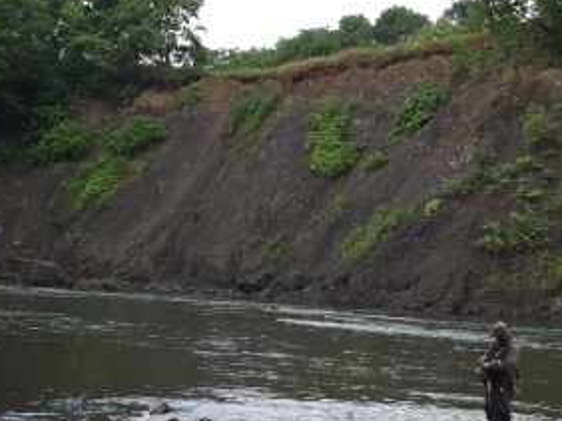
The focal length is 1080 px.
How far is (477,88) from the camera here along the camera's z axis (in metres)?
52.6

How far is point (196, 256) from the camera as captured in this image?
5410cm

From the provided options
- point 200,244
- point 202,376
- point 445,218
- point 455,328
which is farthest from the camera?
point 200,244

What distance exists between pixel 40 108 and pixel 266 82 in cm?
1562

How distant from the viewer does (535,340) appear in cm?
3015

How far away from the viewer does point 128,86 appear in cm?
7216

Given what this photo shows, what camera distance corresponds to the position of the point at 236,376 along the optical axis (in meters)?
22.6

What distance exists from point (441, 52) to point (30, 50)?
1103 inches

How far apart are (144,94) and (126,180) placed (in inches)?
365

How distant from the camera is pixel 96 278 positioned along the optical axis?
57234 millimetres

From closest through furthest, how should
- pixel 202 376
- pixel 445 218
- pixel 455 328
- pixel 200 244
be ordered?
pixel 202 376, pixel 455 328, pixel 445 218, pixel 200 244

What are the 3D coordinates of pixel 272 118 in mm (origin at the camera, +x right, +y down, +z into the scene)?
(-441, -5115, 61960)

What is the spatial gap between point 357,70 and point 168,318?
2788 cm

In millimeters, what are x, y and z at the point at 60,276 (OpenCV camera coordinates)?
(-11449, 3512, 57615)

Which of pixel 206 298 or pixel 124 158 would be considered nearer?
pixel 206 298

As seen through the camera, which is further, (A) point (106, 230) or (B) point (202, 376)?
(A) point (106, 230)

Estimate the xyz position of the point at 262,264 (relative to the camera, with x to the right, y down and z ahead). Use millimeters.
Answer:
(-866, 2549, 50881)

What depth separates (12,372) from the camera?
2255 centimetres

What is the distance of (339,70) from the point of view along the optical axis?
6177 cm

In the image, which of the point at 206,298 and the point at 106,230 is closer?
the point at 206,298

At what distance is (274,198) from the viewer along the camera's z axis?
181 ft

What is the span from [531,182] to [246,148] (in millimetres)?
20932

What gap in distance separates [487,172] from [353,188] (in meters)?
7.87
